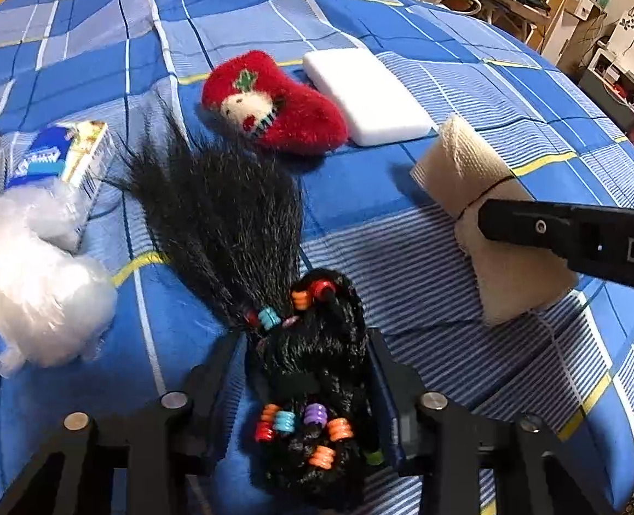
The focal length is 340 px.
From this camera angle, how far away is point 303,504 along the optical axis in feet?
0.316

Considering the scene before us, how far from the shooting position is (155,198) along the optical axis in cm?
14.3

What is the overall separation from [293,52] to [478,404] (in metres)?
0.290

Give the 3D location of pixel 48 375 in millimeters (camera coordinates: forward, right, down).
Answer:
(101, -112, 51)

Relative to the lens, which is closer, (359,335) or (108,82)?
(359,335)

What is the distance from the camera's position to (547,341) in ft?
0.468

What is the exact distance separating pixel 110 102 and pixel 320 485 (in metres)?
0.261

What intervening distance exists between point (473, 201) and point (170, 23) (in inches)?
13.58

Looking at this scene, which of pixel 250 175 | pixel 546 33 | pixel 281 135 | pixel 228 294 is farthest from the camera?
pixel 546 33

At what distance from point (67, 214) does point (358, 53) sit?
0.762ft

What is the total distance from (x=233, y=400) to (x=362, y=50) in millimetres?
260

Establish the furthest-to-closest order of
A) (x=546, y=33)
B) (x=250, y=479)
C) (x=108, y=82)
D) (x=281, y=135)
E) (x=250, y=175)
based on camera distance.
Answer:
1. (x=546, y=33)
2. (x=108, y=82)
3. (x=281, y=135)
4. (x=250, y=175)
5. (x=250, y=479)

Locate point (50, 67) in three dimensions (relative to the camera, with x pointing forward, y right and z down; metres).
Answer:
(0.213, -0.262, -0.187)

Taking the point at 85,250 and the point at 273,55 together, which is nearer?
the point at 85,250

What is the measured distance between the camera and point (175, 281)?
0.425ft

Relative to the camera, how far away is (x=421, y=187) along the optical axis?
190mm

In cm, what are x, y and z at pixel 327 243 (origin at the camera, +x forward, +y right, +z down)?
(16.0, 0.5, -0.6)

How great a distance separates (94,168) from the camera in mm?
145

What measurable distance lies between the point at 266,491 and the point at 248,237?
9.7cm

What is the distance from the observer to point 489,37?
389 millimetres

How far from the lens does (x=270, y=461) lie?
0.292ft

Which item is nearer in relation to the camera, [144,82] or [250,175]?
[250,175]

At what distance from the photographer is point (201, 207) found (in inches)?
5.42
